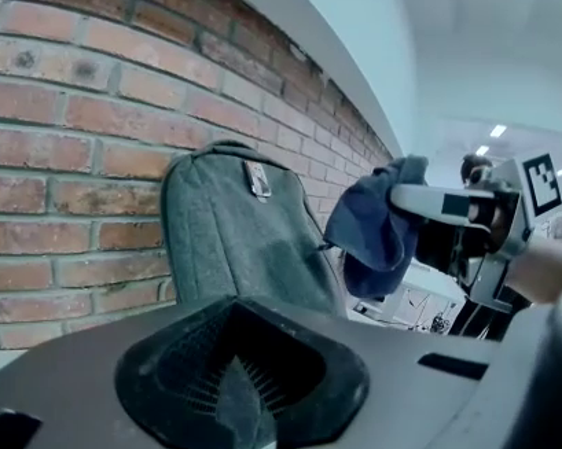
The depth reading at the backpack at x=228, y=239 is 240 mm.
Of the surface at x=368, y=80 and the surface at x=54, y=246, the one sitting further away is the surface at x=368, y=80.
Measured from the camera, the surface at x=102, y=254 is 239 mm away.
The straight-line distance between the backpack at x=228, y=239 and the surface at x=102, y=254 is 205 mm.
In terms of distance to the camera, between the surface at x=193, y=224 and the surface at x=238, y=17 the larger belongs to the surface at x=238, y=17.
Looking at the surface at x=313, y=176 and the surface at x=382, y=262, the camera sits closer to the surface at x=382, y=262.
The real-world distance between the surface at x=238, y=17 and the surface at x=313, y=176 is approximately 489 mm.
